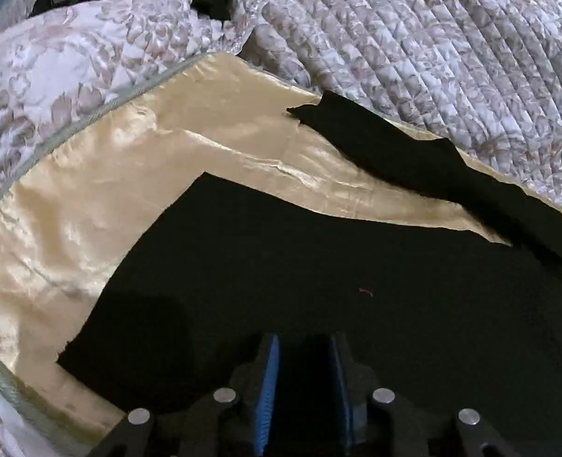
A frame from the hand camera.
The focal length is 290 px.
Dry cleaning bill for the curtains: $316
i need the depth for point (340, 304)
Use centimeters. Around 13.6 cm.
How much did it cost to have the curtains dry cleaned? The dry cleaning cost $316.
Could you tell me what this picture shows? A two-fingered gripper reaches over a piece of black fabric that lies on shiny gold cloth, with patterned quilted bedding behind it.
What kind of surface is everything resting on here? It is resting on soft bedding, with a shiny gold cloth and a quilted patterned cover.
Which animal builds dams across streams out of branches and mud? The beaver
